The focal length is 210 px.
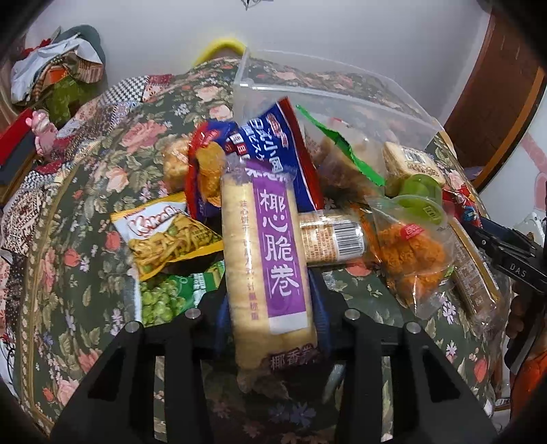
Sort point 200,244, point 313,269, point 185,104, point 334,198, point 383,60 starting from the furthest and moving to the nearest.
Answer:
point 383,60 > point 185,104 > point 334,198 > point 200,244 > point 313,269

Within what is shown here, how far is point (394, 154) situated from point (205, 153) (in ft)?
0.576

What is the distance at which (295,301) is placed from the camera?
0.091m

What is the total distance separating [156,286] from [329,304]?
0.099m

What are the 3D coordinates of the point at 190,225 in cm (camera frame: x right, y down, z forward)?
(-5.7, 0.3, 13.5)

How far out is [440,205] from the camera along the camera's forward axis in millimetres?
137

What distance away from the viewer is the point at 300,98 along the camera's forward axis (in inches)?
6.56

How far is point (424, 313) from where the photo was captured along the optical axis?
0.363ft

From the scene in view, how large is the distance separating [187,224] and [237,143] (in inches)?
2.53

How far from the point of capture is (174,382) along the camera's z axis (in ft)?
0.144

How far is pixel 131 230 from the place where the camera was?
0.122 meters

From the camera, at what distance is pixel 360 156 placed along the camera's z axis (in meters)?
0.124

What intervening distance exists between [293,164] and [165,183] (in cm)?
11.5

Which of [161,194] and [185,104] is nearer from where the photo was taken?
[161,194]

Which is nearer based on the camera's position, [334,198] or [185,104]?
[334,198]

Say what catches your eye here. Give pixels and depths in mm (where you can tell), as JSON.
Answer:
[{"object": "wafer roll packet", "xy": [270, 260], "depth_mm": 94}, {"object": "clear bin", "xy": [328, 102]}, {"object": "blue biscuit bag", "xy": [270, 147], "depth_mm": 139}, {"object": "yellow pea snack bag", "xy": [164, 235], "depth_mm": 127}]

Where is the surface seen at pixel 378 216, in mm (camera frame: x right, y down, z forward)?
(70, -3, 129)

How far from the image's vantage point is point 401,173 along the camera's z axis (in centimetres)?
16.9
